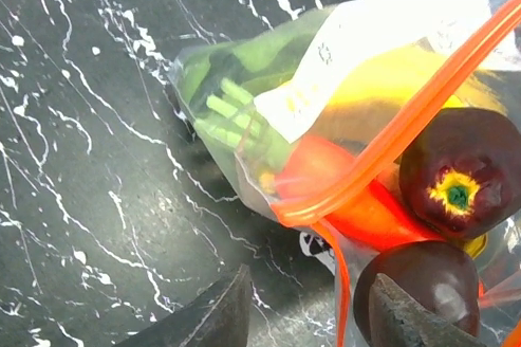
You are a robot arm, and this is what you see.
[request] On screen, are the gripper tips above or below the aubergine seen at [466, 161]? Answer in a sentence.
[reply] In the camera image, the gripper tips are below the aubergine seen at [466, 161].
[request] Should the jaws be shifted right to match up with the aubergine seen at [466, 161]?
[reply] Yep
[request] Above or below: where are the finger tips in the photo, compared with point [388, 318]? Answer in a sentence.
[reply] The finger tips appear above point [388, 318] in the photo.
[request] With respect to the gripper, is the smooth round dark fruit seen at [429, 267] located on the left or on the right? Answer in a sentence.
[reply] Relative to my fingers, the smooth round dark fruit seen at [429, 267] is on my right.
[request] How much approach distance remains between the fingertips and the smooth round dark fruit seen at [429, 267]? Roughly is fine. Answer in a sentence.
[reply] For the fingertips to be even with the smooth round dark fruit seen at [429, 267], the arm must advance 31 mm.
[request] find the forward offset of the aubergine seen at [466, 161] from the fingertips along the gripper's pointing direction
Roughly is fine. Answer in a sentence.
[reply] The fingertips would come level with the aubergine seen at [466, 161] after a forward move of 64 mm.
